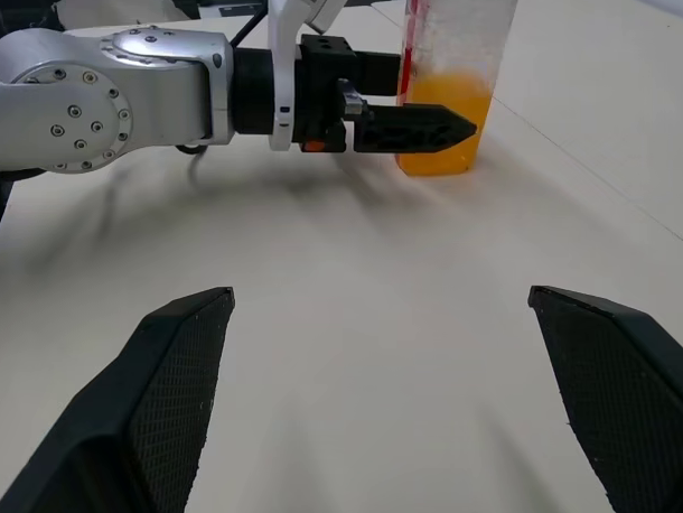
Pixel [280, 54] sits 245 mm from the camera.
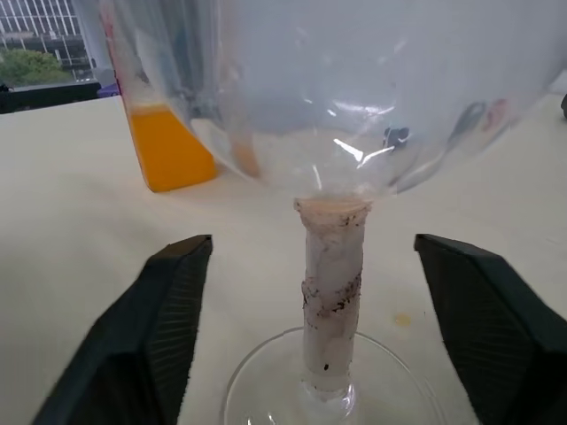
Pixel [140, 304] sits 63 mm from the camera.
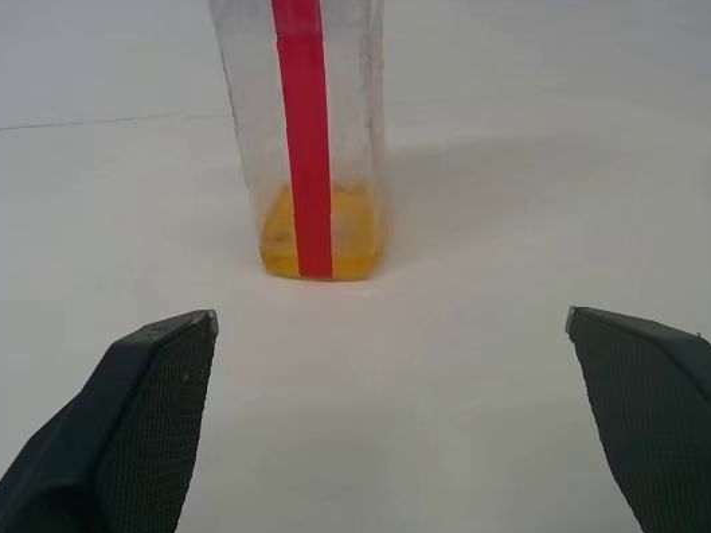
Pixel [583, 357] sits 97 mm from the camera.
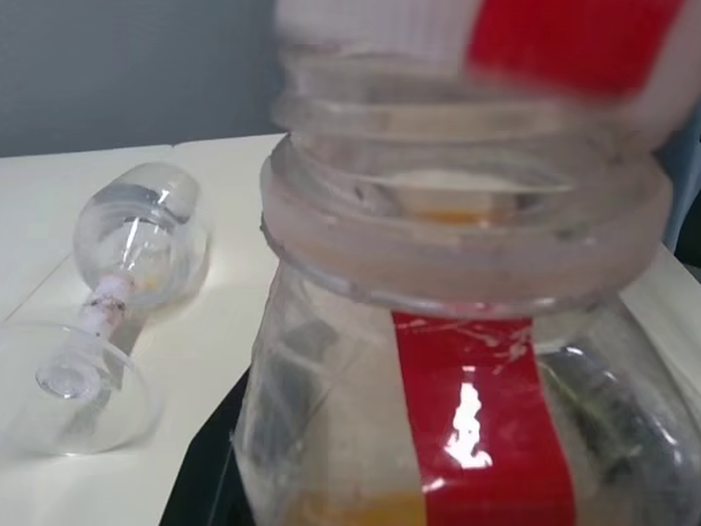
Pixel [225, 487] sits 63 mm from the camera.
